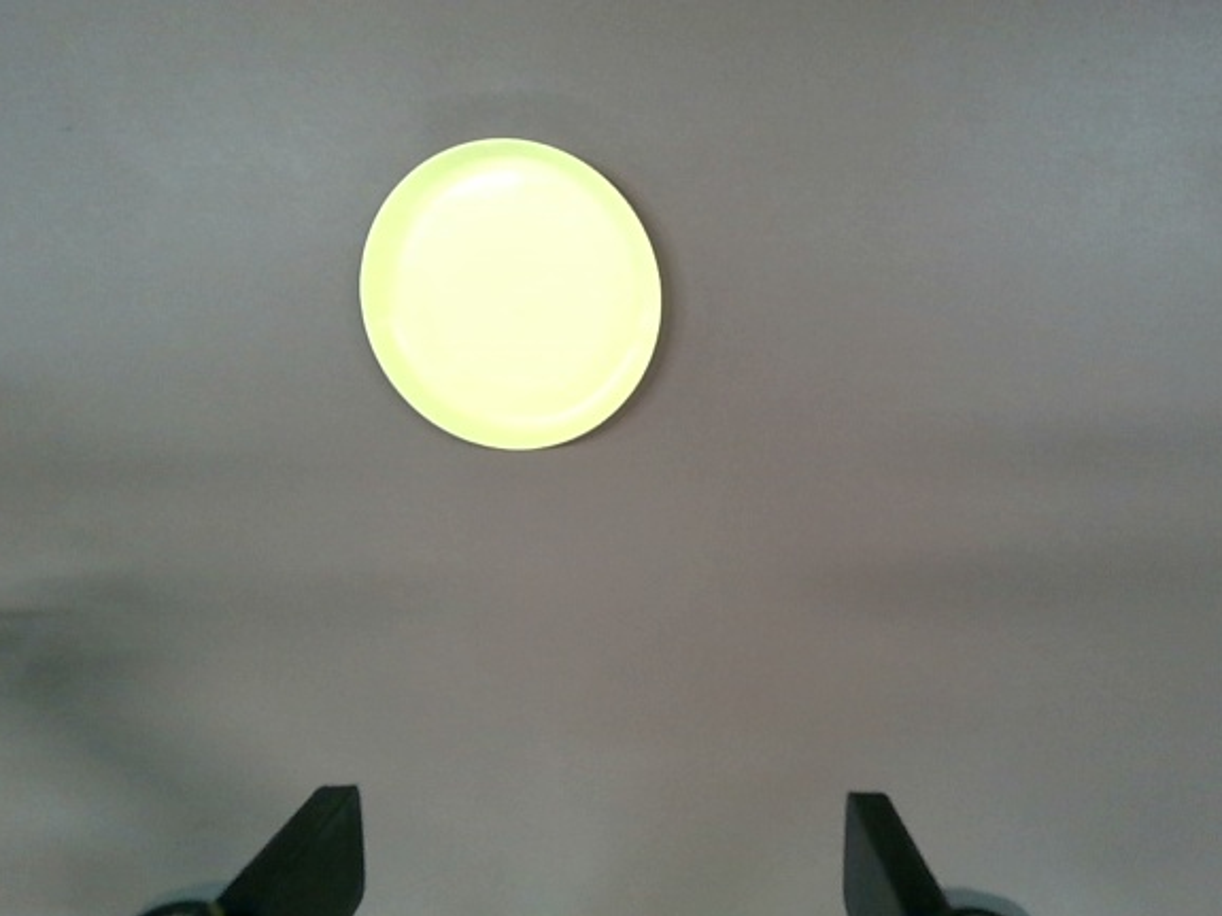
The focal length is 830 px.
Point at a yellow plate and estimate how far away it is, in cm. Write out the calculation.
Pixel: (506, 277)
Edge pixels: (510, 139), (510, 447)
Apparent span = 447 - 139 = 308 px
Real span ≈ 18.6 cm
Distance = focal length · real span / apparent span = 830 · 18.6 / 308 = 50.1 cm
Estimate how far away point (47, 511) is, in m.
0.573
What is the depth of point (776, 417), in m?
0.536
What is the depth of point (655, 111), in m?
0.484
